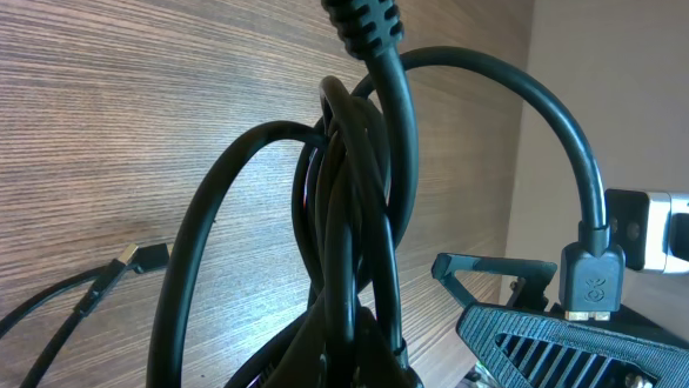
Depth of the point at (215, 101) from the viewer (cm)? 26.7 cm
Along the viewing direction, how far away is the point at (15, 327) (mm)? 200 mm
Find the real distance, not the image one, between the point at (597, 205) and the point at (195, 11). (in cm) 25.1 cm
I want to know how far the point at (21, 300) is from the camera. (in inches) 7.9 in
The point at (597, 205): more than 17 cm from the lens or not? No
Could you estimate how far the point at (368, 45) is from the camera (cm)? 8.4 cm
